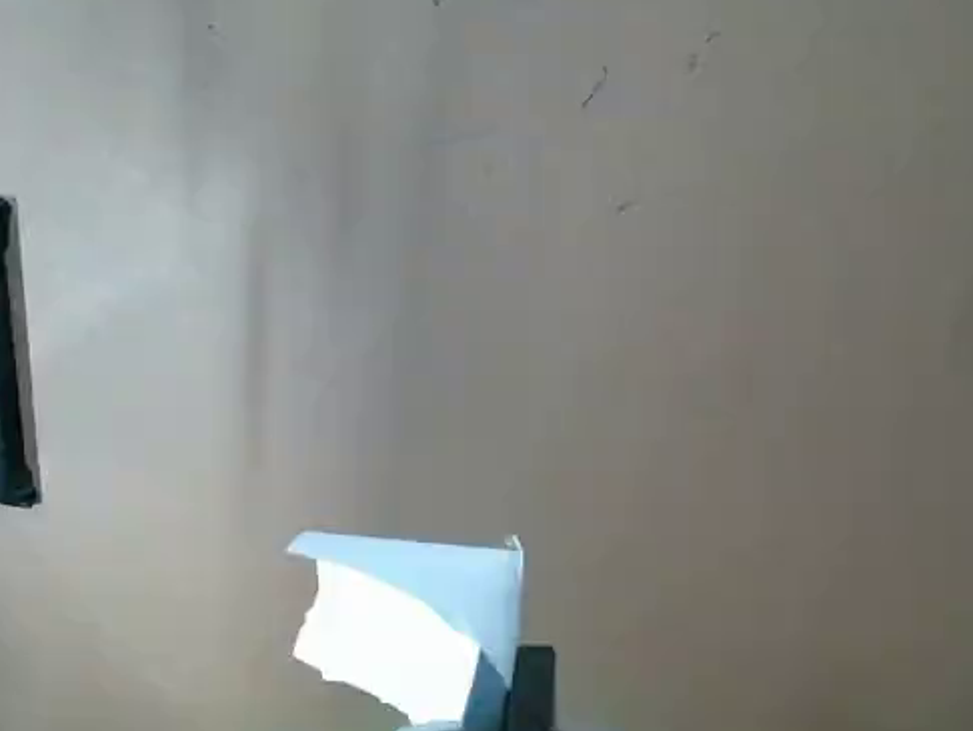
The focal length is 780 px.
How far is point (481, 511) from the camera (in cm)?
48.7
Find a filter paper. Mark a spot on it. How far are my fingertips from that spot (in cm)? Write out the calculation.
Where the fingertips would meet: pixel (520, 681), depth: about 15.6 cm
Filter paper: pixel (411, 617), depth: about 18.0 cm
Ahead = object depth - fingertip depth = 18.0 - 15.6 = 2.4 cm
Right of the fingertips: about -2.7 cm
Down from the fingertips: about -0.6 cm
Straight-line distance = sqrt(ahead^2 + right^2 + down^2) = sqrt(2.4^2 + (-2.7)^2 + (-0.6)^2) = 3.7 cm
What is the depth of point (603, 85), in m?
0.375
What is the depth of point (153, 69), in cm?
39.3
